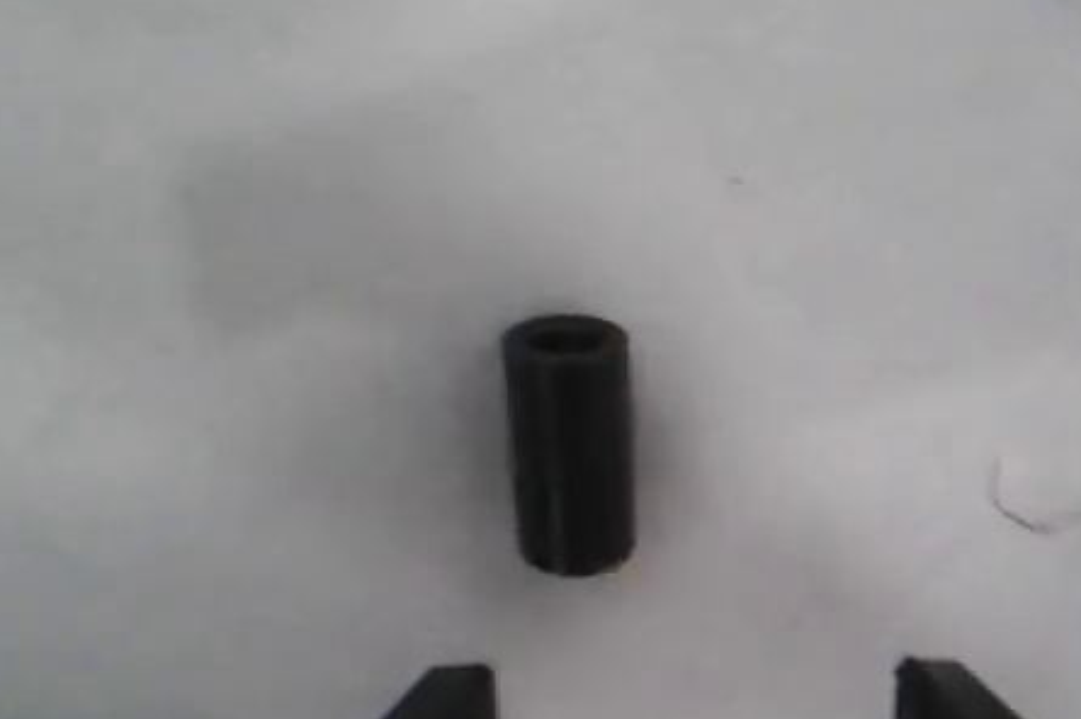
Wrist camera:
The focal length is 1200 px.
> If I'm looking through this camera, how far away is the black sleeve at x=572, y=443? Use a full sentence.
In camera coordinates, the black sleeve at x=572, y=443 has a depth of 0.171 m.
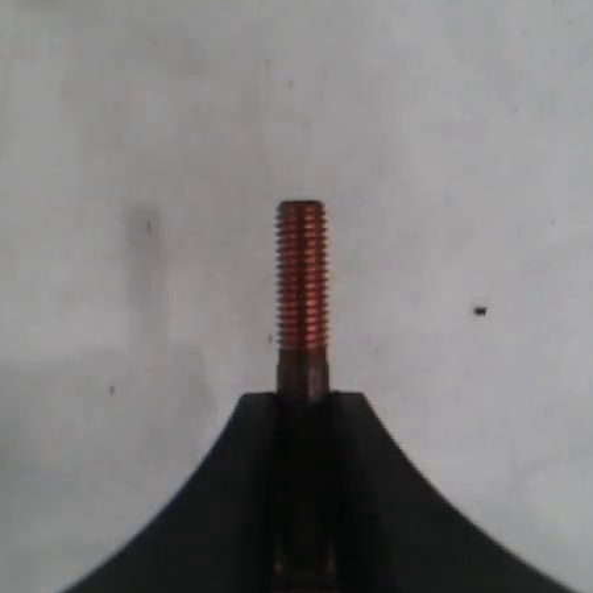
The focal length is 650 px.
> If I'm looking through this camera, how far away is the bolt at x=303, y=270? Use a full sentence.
In camera coordinates, the bolt at x=303, y=270 has a depth of 0.114 m.
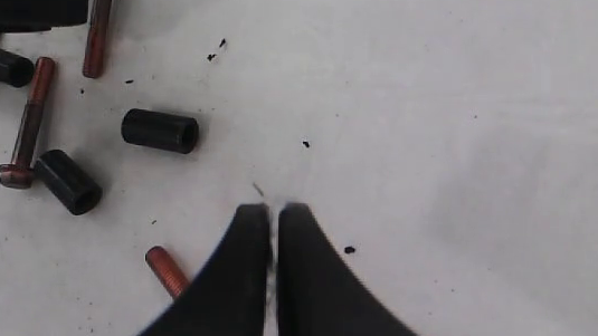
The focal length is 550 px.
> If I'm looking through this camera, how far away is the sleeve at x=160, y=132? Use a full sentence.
In camera coordinates, the sleeve at x=160, y=132 has a depth of 0.265 m.
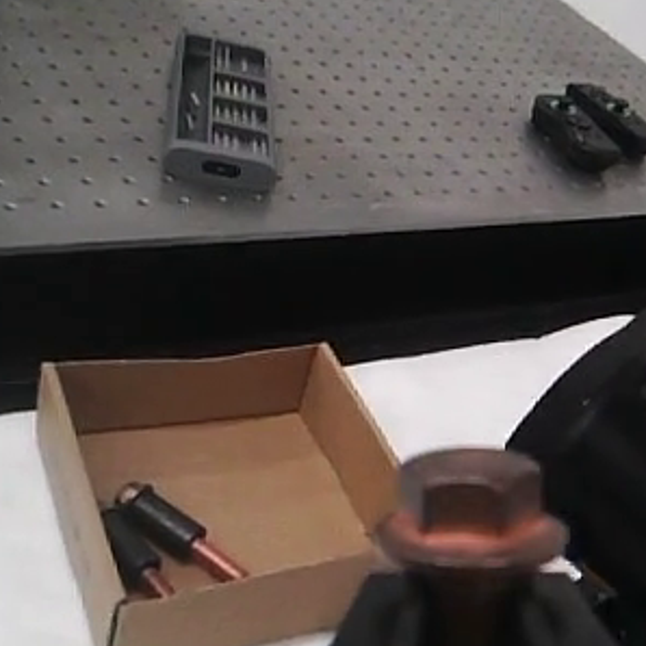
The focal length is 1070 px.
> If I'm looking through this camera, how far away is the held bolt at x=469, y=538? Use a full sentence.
In camera coordinates, the held bolt at x=469, y=538 has a depth of 0.107 m.
